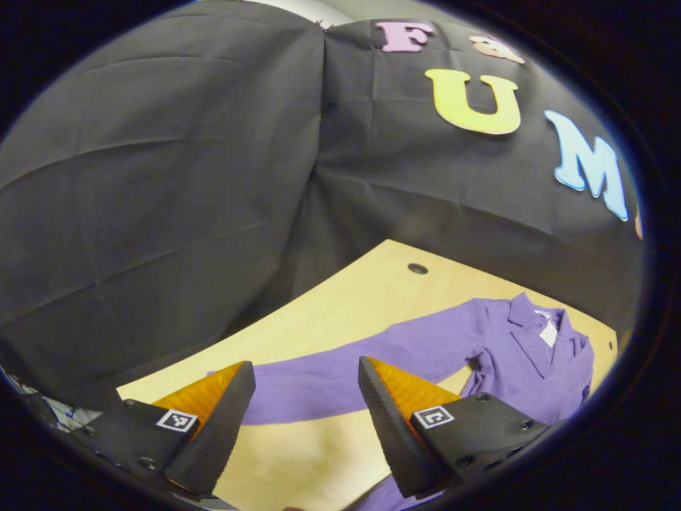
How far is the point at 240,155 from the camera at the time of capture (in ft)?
2.261

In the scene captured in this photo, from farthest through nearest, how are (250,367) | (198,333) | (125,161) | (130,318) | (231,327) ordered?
(231,327), (198,333), (130,318), (125,161), (250,367)

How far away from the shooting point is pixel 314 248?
1143 mm

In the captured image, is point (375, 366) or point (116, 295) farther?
point (116, 295)

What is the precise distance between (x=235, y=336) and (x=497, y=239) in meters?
0.781

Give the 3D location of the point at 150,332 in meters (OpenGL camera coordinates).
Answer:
(-0.659, -0.312, -0.547)

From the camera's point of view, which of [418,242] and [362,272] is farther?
[418,242]

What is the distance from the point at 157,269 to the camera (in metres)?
0.552

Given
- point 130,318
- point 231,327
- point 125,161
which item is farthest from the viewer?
point 231,327

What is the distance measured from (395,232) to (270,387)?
2.495ft

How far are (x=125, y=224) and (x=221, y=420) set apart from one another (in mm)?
693

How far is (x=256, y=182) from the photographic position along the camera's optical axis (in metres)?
0.782

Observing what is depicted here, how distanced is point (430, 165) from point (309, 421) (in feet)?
2.777

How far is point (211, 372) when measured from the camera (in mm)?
217

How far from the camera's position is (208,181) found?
633mm

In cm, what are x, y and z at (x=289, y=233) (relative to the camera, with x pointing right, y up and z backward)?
(-22.9, 11.3, -101.0)

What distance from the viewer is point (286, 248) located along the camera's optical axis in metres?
1.084

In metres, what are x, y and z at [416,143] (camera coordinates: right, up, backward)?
(0.292, 0.458, -0.708)

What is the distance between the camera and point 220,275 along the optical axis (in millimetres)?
777

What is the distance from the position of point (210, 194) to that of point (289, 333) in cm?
61.5

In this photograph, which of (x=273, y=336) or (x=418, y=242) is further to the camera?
(x=418, y=242)

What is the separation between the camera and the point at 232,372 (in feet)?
0.345

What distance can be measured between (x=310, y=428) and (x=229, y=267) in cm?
75.7
